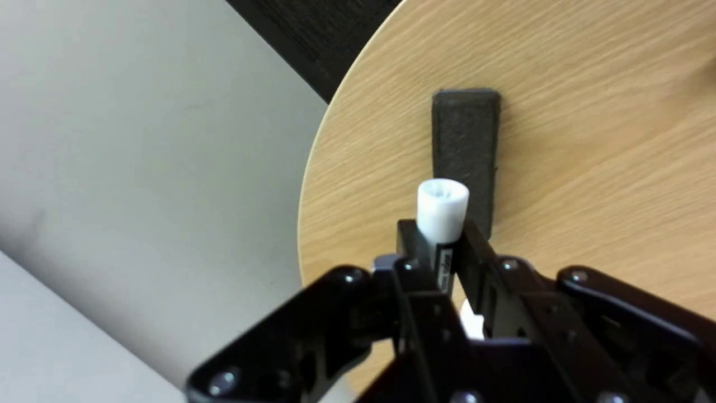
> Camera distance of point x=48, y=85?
It's roughly 53.9 cm from the lens.
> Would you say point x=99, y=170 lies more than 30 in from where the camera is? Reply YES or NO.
NO
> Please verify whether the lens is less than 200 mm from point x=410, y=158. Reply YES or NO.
NO
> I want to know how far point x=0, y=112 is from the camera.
47.6 cm, roughly.
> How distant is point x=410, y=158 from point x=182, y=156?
Just about 41.3 cm.
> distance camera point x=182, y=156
62.4 cm, roughly.
